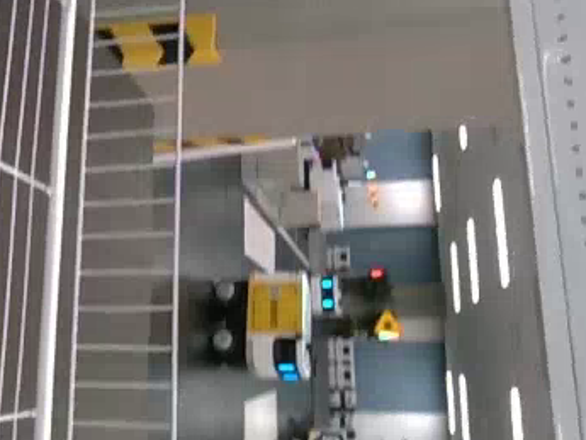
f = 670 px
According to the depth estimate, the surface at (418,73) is 1.86 m from the camera.
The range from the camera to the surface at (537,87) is 0.48 m.
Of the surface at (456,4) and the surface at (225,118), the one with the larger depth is the surface at (225,118).
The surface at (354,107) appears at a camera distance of 2.07 m.
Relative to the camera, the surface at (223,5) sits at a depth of 1.66 m.
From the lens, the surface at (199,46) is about 1.64 m away.
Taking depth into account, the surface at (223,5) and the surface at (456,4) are 0.56 m apart.
